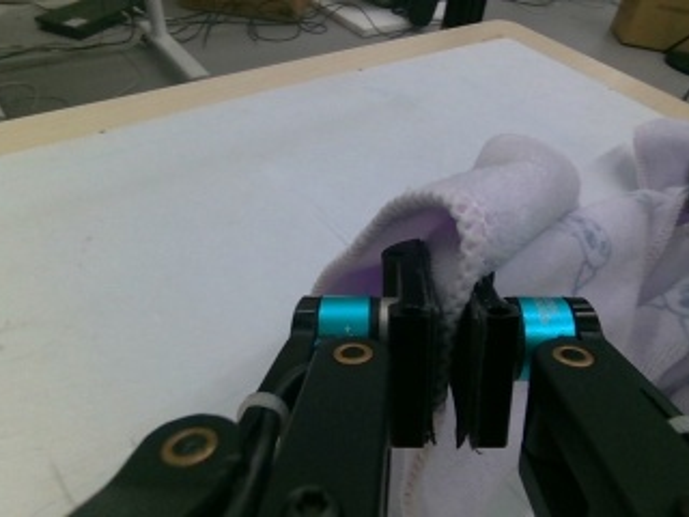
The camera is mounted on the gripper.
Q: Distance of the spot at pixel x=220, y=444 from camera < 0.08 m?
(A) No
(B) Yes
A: (B) Yes
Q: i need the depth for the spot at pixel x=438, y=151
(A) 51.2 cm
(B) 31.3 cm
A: (B) 31.3 cm
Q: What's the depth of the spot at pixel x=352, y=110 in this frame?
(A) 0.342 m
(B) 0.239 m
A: (A) 0.342 m
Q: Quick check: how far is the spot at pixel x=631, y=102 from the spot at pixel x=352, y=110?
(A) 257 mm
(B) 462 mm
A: (A) 257 mm
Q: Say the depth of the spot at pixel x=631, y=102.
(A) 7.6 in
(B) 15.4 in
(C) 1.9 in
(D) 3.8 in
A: (B) 15.4 in
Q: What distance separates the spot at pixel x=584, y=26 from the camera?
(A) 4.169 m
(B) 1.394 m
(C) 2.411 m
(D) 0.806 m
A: (C) 2.411 m
